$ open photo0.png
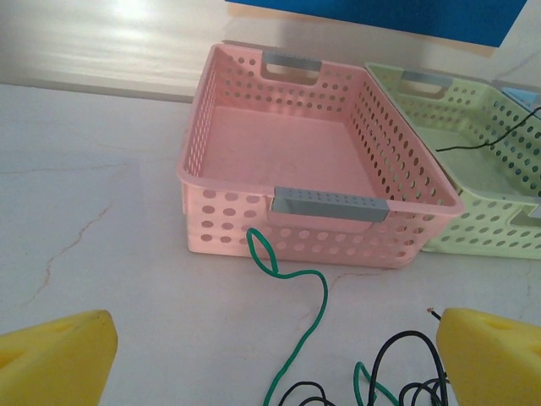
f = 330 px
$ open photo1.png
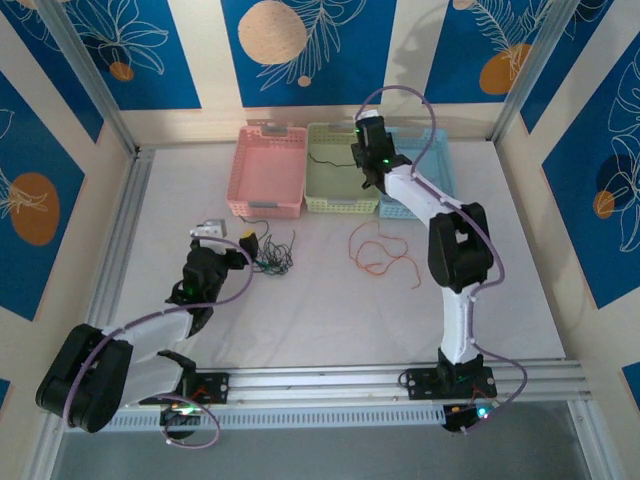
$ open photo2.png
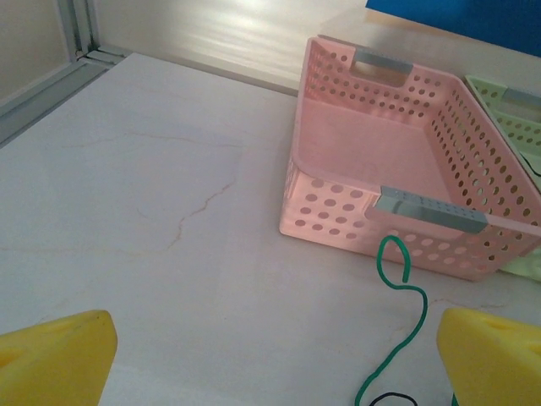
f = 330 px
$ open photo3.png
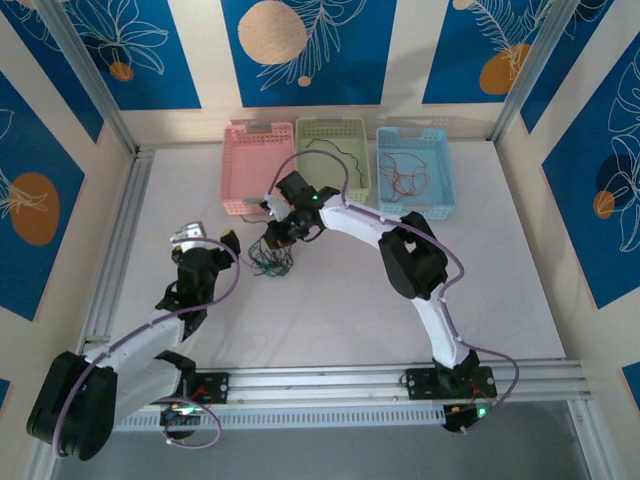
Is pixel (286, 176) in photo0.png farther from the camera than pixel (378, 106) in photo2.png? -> No
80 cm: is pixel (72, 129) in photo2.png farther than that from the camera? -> No
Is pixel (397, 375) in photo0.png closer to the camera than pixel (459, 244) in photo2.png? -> Yes
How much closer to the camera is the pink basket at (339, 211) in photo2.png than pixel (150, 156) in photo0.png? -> 10.5 cm
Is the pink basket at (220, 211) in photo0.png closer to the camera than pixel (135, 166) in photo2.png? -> Yes
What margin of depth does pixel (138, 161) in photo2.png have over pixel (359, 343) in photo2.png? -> 8.5 cm
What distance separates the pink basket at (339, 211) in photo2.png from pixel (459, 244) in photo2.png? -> 10.0 cm
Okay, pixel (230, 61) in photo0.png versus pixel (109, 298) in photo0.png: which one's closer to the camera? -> Pixel (109, 298) in photo0.png
